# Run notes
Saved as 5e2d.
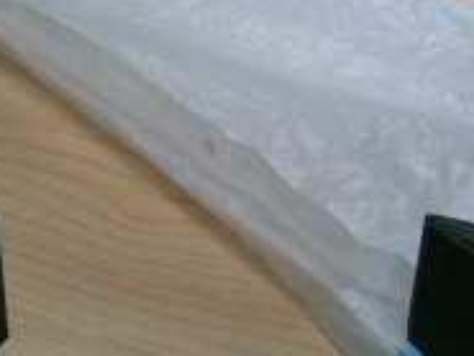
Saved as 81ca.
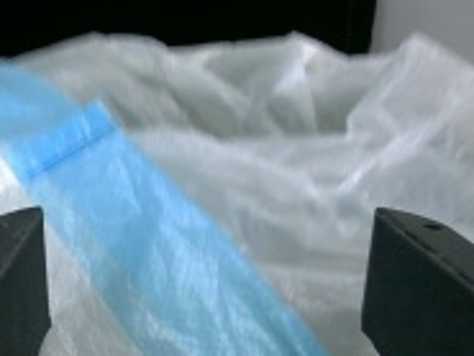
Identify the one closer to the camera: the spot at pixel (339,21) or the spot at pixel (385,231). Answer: spot at pixel (385,231)
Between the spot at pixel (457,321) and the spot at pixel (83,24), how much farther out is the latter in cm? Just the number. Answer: 133.2
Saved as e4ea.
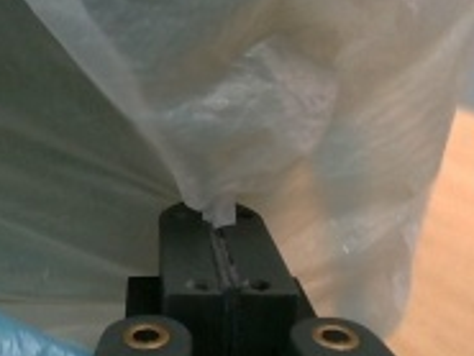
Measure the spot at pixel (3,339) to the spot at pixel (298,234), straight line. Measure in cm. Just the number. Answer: 7.5
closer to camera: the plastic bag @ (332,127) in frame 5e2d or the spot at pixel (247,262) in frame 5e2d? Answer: spot at pixel (247,262) in frame 5e2d
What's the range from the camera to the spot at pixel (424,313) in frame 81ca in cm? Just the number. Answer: 8.9
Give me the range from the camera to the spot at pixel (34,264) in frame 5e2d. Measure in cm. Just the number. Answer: 17.6
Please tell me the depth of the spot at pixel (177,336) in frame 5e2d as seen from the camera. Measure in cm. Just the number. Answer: 16.2
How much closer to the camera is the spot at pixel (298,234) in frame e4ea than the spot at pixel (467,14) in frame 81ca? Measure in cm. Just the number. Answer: 161.1
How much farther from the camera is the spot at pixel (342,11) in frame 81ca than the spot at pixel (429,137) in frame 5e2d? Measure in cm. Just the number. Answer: 140.7
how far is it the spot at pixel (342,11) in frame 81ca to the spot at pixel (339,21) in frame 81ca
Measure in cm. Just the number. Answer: 2.8
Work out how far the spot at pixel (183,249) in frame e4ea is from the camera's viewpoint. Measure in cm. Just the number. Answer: 9.1
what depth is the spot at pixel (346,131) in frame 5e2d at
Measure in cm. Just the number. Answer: 22.4
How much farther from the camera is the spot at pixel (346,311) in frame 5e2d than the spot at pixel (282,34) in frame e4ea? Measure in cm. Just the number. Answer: 6.6
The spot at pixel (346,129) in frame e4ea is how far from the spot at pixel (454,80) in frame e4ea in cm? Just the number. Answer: 3.3
